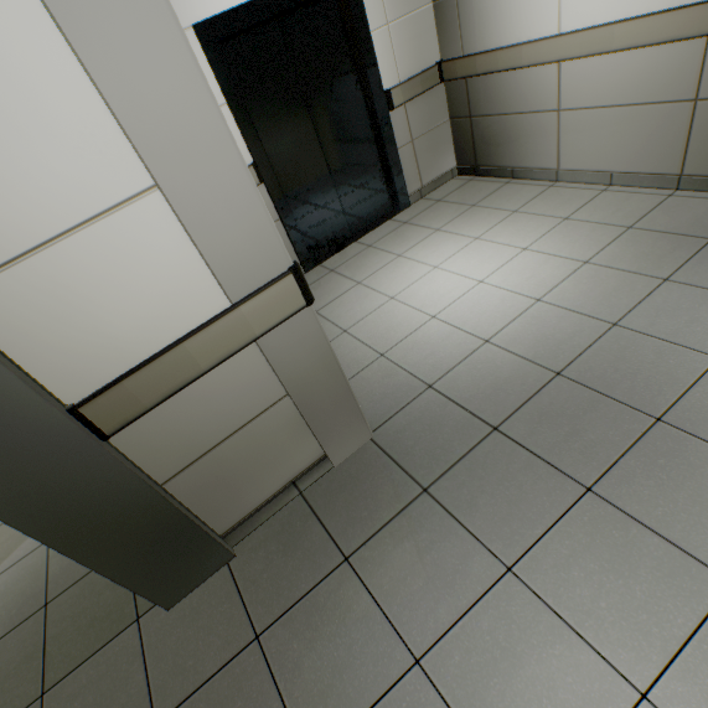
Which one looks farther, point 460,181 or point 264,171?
point 460,181

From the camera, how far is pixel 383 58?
12.7 ft

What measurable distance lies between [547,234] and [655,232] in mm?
700

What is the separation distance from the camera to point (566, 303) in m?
2.64

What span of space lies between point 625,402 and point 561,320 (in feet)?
2.35

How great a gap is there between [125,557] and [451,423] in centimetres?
170

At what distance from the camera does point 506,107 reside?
3932 mm

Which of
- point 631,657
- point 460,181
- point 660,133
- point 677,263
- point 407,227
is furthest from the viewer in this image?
point 460,181

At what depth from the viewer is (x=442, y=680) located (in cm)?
138

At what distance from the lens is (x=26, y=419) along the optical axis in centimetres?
125

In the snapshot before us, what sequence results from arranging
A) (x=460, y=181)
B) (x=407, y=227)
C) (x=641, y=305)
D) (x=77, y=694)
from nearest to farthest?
(x=77, y=694) → (x=641, y=305) → (x=407, y=227) → (x=460, y=181)

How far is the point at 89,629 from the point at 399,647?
163cm

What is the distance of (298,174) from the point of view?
3.95 meters

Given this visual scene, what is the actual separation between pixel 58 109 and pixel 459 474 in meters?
2.03

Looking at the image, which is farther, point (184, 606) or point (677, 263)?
point (677, 263)

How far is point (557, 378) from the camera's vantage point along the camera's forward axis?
221 cm

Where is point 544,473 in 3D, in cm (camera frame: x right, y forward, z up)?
(88, 184, -56)

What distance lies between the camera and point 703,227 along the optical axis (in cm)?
277

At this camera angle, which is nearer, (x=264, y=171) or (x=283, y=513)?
(x=283, y=513)

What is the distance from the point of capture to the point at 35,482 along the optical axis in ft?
4.37

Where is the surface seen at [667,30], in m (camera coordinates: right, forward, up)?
(2.01, 2.71, 2.07)

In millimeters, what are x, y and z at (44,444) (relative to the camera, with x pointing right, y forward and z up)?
(-1053, 1304, -309)

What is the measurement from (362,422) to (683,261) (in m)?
2.28
